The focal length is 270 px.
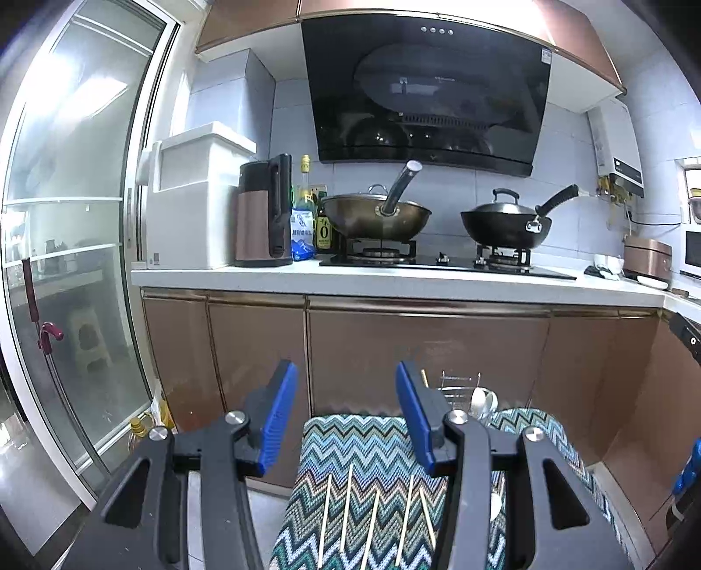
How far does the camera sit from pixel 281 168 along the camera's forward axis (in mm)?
528

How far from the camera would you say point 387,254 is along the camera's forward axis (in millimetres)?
792

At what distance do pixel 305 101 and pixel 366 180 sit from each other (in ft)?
1.586

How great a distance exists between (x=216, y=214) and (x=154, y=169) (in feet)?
0.877

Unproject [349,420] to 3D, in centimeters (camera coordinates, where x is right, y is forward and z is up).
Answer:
(0.6, 57.9, -29.1)

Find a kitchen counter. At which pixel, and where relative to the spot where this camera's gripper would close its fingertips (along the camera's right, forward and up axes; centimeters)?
[394, 281], offset (9.3, 38.6, 6.1)

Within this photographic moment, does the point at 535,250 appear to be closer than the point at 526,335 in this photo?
No

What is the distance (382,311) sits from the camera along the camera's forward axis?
0.538m

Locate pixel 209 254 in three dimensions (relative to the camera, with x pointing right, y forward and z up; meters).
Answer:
(-0.321, 0.567, 0.094)

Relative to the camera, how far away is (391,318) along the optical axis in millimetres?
539

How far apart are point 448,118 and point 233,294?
30.66 inches

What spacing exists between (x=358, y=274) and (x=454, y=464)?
47.0 cm

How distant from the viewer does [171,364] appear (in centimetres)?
65.9

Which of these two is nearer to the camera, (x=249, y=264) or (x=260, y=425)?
(x=260, y=425)

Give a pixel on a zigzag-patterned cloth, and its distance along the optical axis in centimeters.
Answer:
(364, 447), 49.0 centimeters

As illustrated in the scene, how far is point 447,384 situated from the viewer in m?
0.559

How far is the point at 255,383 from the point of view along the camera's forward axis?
0.624m

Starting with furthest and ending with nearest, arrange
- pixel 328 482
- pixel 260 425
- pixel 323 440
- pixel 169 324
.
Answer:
pixel 169 324 → pixel 323 440 → pixel 328 482 → pixel 260 425

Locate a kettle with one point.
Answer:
(263,219)

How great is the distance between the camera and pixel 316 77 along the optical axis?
69.1 centimetres

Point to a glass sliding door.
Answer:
[66, 263]
